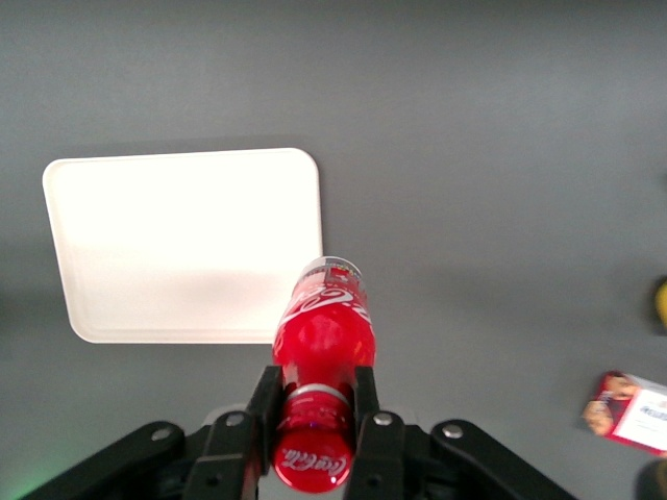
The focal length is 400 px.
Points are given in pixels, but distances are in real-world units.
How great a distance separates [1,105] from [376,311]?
0.575 metres

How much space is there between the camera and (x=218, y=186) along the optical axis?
1.753ft

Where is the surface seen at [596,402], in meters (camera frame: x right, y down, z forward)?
(0.361, 0.213, 0.556)

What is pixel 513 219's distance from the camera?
520mm

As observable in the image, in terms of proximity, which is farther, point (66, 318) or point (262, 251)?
point (66, 318)

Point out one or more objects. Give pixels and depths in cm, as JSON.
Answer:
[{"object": "coke bottle", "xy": [321, 338], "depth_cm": 18.2}, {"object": "tray", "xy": [157, 240], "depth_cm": 55.6}]

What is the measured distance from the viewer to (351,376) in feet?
0.549

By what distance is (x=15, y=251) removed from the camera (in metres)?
0.576

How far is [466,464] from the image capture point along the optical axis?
0.091 metres

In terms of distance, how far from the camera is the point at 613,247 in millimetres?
519

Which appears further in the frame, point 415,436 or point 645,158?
point 645,158

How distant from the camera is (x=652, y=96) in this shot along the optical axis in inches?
18.84

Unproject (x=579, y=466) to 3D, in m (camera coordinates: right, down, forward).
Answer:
(0.359, 0.321, 0.591)

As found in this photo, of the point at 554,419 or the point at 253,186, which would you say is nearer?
the point at 253,186

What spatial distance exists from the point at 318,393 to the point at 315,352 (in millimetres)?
32

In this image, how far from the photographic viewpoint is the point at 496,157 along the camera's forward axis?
0.505 metres

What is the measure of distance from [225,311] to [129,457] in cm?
49.5

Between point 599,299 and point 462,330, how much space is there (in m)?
0.186
